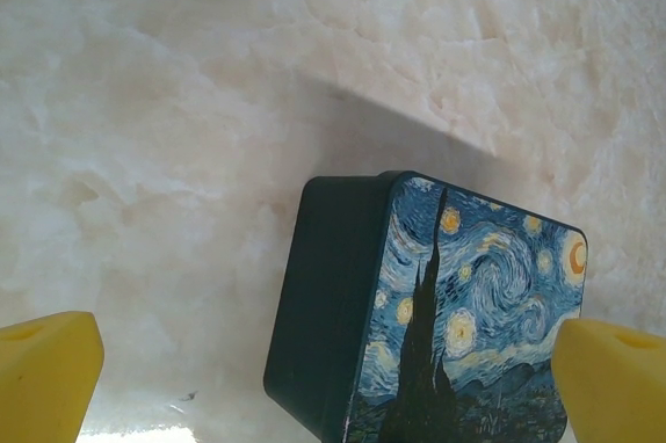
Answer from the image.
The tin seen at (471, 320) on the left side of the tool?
no
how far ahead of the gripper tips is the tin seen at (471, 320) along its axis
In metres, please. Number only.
0.10
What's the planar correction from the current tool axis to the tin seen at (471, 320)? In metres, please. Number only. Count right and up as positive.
0.07, -0.09
